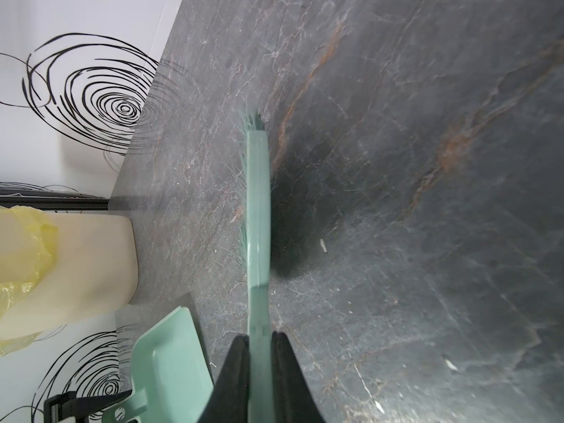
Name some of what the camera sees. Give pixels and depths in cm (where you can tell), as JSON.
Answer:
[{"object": "green brush", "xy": [258, 219]}, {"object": "yellow liner", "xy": [37, 256], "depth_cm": 36.4}]

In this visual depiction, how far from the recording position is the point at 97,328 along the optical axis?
2.194 feet

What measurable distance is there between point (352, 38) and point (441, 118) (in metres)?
0.07

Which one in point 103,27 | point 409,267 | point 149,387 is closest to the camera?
point 409,267

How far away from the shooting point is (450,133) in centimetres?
11.8

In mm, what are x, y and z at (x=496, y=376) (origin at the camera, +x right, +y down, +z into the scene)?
(88, 64, 108)

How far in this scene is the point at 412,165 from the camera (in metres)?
0.13

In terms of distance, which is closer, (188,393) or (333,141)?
(333,141)

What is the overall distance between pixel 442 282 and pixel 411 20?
12.4 cm

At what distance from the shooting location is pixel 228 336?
24.5cm

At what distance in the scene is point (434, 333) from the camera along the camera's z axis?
0.12 metres

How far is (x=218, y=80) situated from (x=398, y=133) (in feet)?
0.69

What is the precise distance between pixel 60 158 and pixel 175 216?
0.52m

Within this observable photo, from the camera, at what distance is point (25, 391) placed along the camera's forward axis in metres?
0.54

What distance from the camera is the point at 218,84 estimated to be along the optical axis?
0.26m

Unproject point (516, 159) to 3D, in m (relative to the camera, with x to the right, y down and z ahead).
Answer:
(0.093, -0.019, 0.104)

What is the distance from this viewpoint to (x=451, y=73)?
11.8 centimetres

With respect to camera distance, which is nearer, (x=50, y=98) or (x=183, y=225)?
(x=183, y=225)
